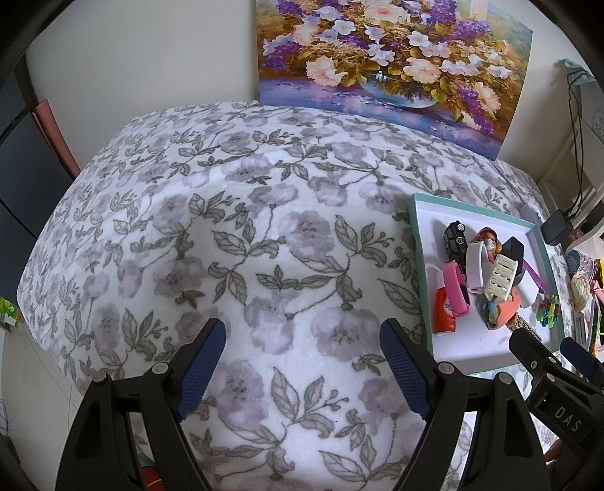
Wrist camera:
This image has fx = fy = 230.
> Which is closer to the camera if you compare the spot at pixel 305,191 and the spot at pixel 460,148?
The spot at pixel 305,191
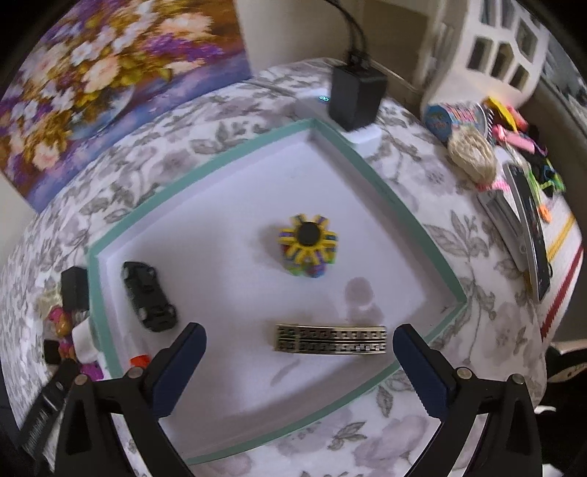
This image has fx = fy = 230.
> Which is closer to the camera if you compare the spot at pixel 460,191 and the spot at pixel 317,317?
The spot at pixel 317,317
